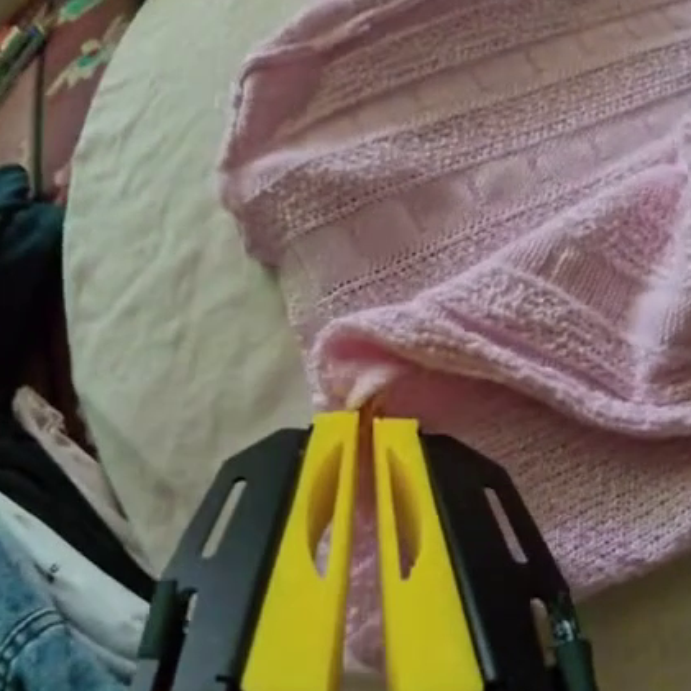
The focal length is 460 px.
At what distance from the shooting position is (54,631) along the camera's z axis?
154 mm

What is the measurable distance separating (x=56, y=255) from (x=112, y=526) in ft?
0.874

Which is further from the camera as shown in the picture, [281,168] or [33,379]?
[33,379]

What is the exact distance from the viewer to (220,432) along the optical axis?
0.227 m

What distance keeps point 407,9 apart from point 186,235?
0.591 ft

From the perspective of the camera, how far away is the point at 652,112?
18.4cm

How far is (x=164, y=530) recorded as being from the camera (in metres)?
0.228

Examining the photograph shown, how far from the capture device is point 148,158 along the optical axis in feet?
1.000

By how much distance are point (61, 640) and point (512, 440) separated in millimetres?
213

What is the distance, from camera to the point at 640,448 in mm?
154

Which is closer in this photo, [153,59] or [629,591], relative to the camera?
[629,591]

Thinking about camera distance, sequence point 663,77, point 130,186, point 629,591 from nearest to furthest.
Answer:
1. point 629,591
2. point 663,77
3. point 130,186

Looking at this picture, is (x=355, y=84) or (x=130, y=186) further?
(x=130, y=186)

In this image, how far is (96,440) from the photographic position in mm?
262

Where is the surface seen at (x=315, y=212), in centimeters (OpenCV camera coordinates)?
(-1.4, -6.4, 21.8)

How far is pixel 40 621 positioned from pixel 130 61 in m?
0.438

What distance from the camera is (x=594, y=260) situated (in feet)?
0.562

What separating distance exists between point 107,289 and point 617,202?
11.62 inches

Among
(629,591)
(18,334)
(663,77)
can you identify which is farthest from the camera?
(18,334)

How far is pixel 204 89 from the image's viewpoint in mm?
303

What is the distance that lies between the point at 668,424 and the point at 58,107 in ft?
2.427

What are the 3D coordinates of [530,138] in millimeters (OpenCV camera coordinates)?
(85, -100, 199)

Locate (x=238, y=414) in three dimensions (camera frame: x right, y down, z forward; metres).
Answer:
(-0.053, 0.033, 0.225)
